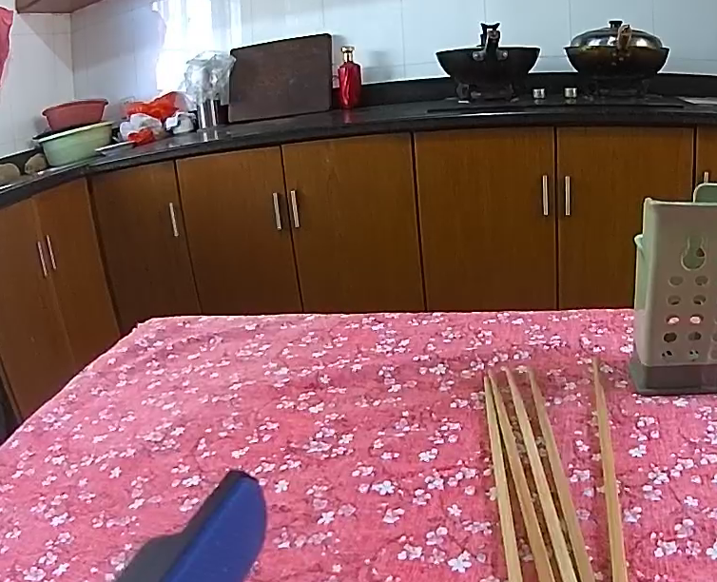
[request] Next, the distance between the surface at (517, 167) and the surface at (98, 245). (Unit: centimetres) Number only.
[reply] 146
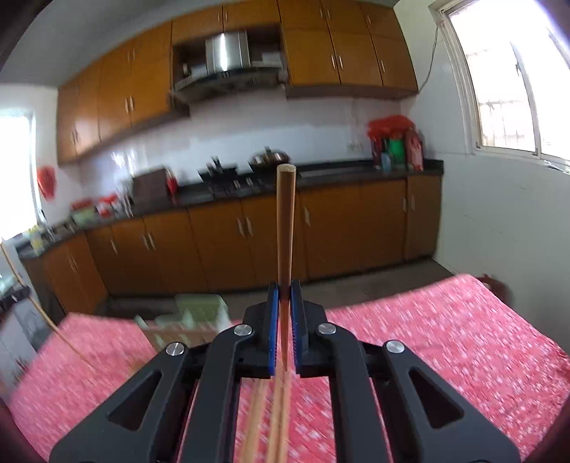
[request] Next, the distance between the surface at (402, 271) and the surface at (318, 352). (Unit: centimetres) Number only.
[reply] 184
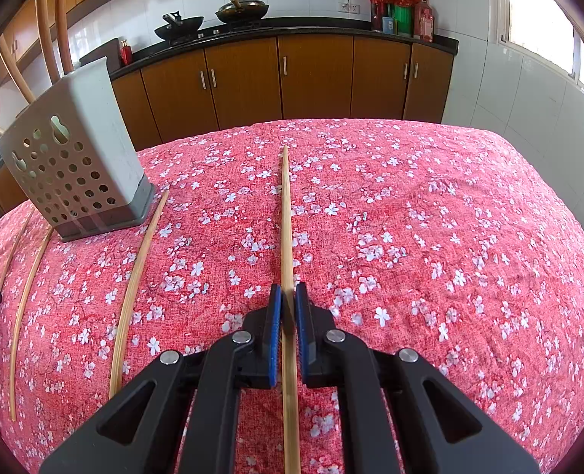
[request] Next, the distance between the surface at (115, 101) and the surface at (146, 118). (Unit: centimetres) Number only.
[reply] 133
